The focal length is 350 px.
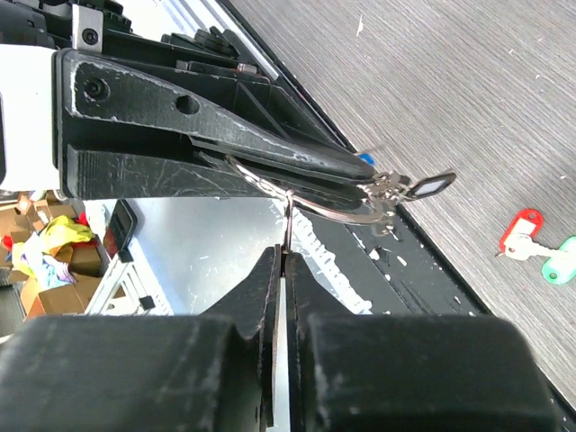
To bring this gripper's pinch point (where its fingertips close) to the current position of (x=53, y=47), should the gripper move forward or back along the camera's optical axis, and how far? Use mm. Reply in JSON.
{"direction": "forward", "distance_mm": 40}

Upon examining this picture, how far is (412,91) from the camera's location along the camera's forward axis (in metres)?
0.385

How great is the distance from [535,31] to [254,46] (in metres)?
0.347

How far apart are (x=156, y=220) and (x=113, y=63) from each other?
23.34 inches

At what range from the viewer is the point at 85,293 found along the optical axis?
84.98 inches

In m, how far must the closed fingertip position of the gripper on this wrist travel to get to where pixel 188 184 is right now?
0.051

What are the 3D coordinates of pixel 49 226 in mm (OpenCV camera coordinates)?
(-1537, 69, 2241)

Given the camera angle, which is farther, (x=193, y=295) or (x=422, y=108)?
(x=193, y=295)

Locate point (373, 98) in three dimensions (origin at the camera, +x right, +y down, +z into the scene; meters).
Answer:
(0.098, -0.137, 0.412)

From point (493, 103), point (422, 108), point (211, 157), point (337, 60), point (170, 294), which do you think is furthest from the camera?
point (170, 294)

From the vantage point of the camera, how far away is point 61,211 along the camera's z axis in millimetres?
2427

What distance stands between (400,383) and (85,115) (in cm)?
14.0

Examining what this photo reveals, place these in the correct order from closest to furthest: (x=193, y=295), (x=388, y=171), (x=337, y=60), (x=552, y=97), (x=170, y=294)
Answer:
1. (x=552, y=97)
2. (x=388, y=171)
3. (x=337, y=60)
4. (x=193, y=295)
5. (x=170, y=294)

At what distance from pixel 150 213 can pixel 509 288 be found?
60.9 centimetres

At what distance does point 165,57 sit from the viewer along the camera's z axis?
0.160 metres

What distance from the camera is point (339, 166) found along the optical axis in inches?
5.78

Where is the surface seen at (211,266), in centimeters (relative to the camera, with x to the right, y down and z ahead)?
(-13.1, 8.7, 59.8)

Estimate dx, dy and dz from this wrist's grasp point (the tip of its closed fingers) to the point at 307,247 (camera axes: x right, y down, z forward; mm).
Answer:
(27, 25, 329)

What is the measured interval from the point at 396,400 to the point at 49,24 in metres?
0.249

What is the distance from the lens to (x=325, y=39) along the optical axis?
444mm

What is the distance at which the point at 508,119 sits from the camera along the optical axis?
1.093 feet

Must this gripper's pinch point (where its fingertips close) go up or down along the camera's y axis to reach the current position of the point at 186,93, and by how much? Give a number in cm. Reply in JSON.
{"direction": "up", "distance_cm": 6.6}

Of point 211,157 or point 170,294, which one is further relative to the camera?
point 170,294

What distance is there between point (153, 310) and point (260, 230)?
340 millimetres

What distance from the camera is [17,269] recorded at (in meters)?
2.372

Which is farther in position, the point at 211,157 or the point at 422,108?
the point at 422,108

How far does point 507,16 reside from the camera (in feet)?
1.076
